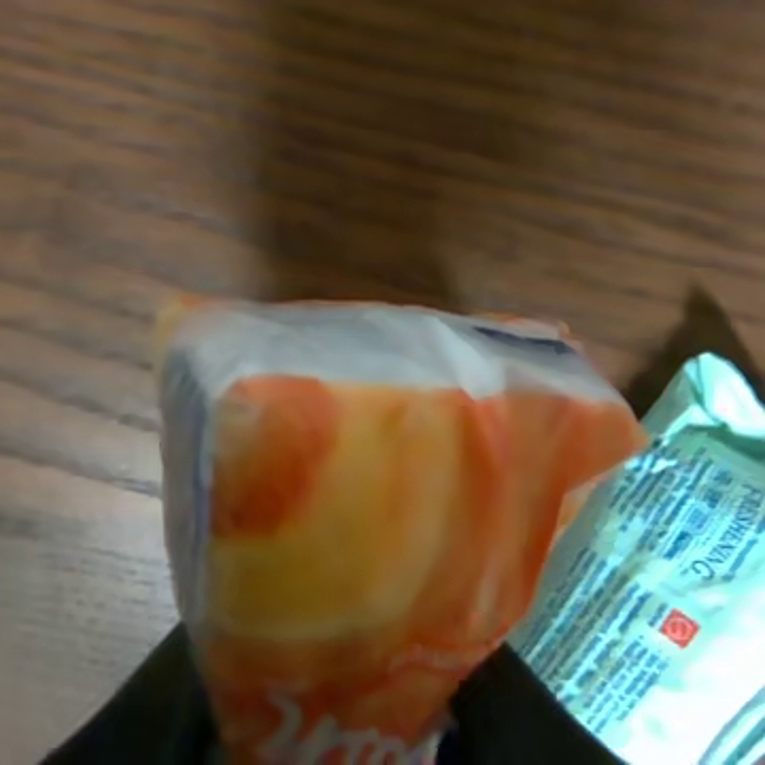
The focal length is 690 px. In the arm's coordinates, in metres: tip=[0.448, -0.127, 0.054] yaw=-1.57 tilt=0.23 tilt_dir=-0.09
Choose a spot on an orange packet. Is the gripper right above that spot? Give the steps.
Orange packet: pixel (362, 534)
Going straight down, the gripper lands at: (314, 475)
Offset right in the picture ≈ 0.003 m
Offset up in the picture ≈ 0.026 m (measured in the arm's xy plane; from this camera angle, the point appears below the landing spot)
Picture right, in the arm's axes = (cos(yaw), sin(yaw)) = (cos(-1.57), sin(-1.57)) = (0.001, -1.000)
Picture up, in the arm's axes = (-sin(yaw), cos(yaw)) = (1.000, 0.001)
Move = offset right × picture right + offset up × picture up = 0.003 × (0.001, -1.000) + 0.026 × (1.000, 0.001) = (0.026, -0.003) m
Goal = tip + move = (0.448, -0.127) + (0.026, -0.003) = (0.474, -0.130) m
Length of the move = √(0.026² + (-0.003)²) = 0.026 m
Lined up (within 0.02 m)? 0.026 ≥ 0.02, so no
